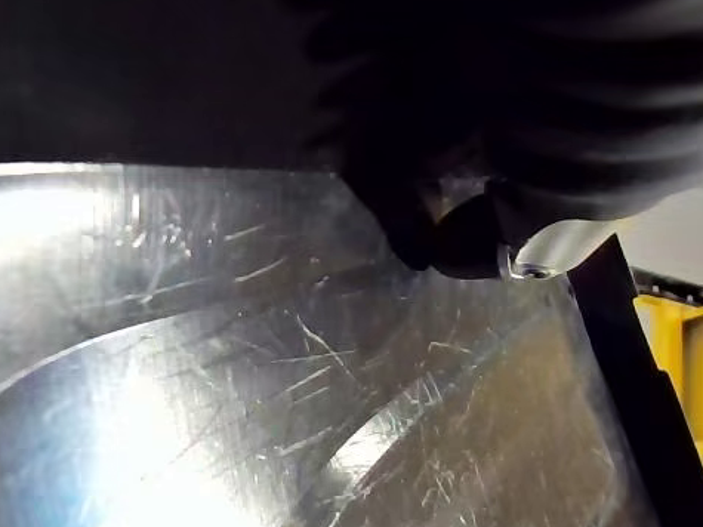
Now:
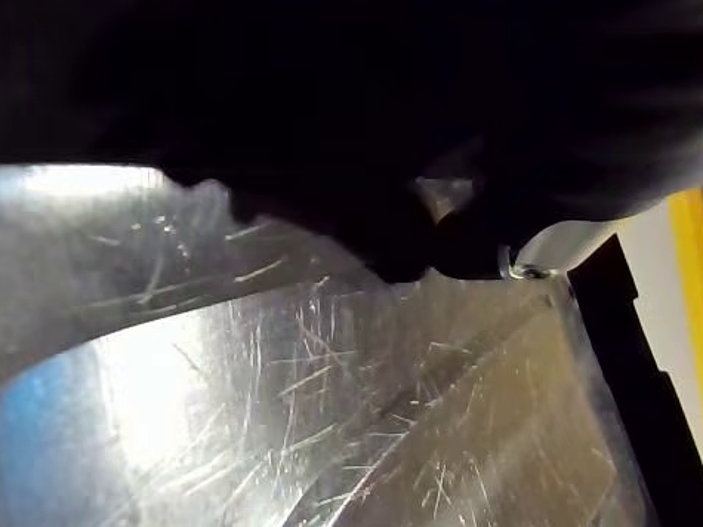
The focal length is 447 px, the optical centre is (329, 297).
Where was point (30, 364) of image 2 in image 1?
moved
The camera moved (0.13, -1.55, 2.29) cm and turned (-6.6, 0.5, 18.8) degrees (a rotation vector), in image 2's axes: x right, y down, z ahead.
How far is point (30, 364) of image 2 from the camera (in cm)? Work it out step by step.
Match in image 1: it moved, so can't triangulate
Depth ≈ 8.1 cm
